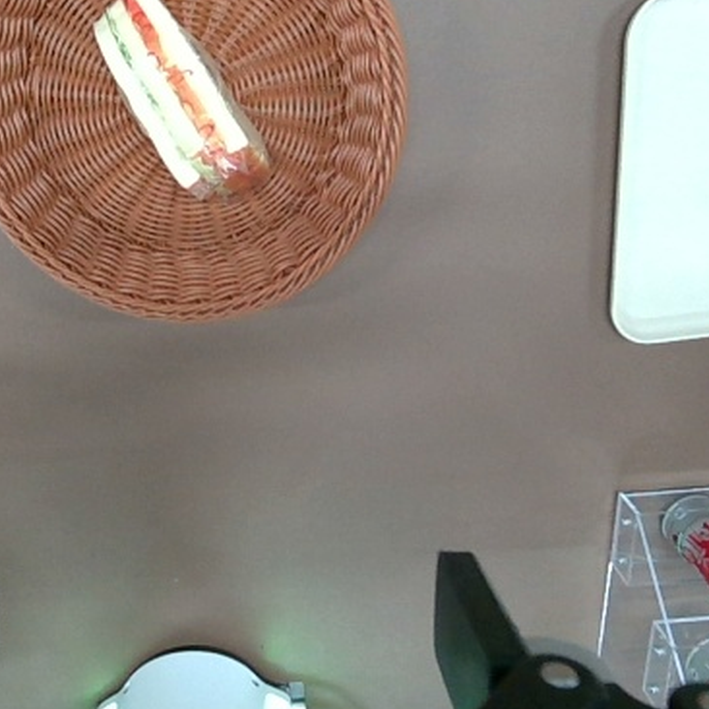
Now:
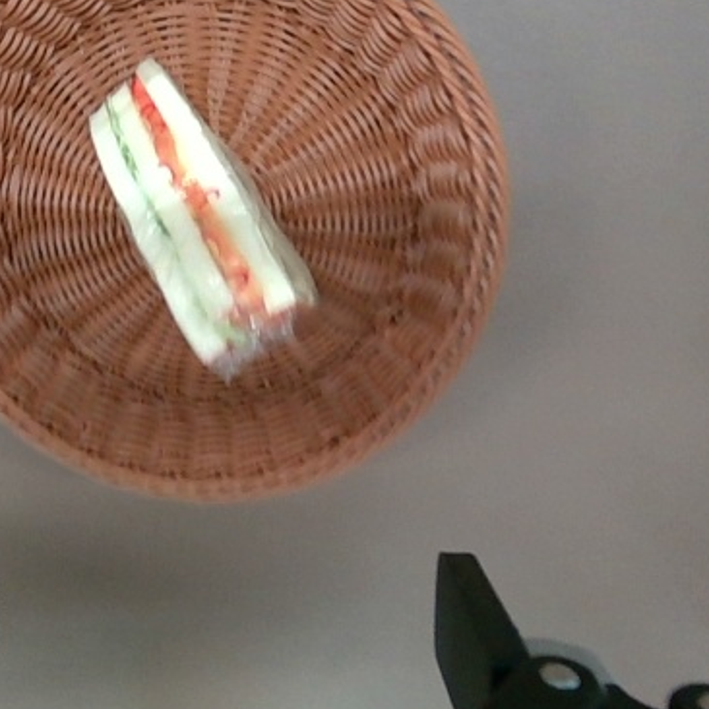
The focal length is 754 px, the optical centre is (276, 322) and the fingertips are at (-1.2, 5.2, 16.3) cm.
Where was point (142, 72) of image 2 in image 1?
out of view
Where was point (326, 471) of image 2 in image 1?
[279, 294]
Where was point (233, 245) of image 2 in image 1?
[202, 106]
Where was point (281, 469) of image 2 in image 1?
[245, 294]
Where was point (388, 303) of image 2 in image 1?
[324, 168]
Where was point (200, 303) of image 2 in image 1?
[180, 147]
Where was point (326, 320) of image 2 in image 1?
[277, 182]
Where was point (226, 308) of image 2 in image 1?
[198, 149]
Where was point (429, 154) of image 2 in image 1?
[350, 49]
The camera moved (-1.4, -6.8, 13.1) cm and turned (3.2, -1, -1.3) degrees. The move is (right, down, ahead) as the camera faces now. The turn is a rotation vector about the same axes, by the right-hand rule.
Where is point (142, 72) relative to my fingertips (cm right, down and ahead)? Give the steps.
Same point in image 1: out of view, so can't triangulate
Depth ≈ 34.4 cm
Right of the camera = (x − centre x) × depth ÷ focal length = (142 − 276) × 34.4 ÷ 754 = -6.1 cm
Down from the camera = (y − centre y) × depth ÷ focal length = (72 − 322) × 34.4 ÷ 754 = -11.4 cm
From the fingertips = (right, down, depth) − fingertips = (-6.1, -11.4, 34.4) − (-1.2, 5.2, 16.3) = (-4.9, -16.6, 18.1) cm
Would the fingertips close on that exact spot? no
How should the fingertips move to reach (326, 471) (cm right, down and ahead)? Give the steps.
Same point in image 1: (279, 294)
Lens distortion: small
With the camera's turn undone = (279, 294) rotated by (-3.2, 1, 1.3) degrees = (292, 336)
Parallax in y = 336 − 471 = -135 px
Pixels from centre = 336 − 322 = 14 px
Depth = (focal length × move down − pixels from centre × move ahead) ÷ parallax = (754 × (-6.8) − 14 × 13.1) ÷ (-135) = (-5127.2 − 183.4) ÷ (-135) = -5310.6 ÷ (-135) = 39.3 cm
Right of the camera = (x − centre x) × depth ÷ focal length = (326 − 276) × 39.3 ÷ 754 = 2.6 cm
Down from the camera = (y − centre y) × depth ÷ focal length = (471 − 322) × 39.3 ÷ 754 = 7.8 cm
From the fingertips = (right, down, depth) − fingertips = (2.6, 7.8, 39.3) − (-1.2, 5.2, 16.3) = (3.8, 2.6, 23.0) cm
Would the fingertips close on that exact spot? no
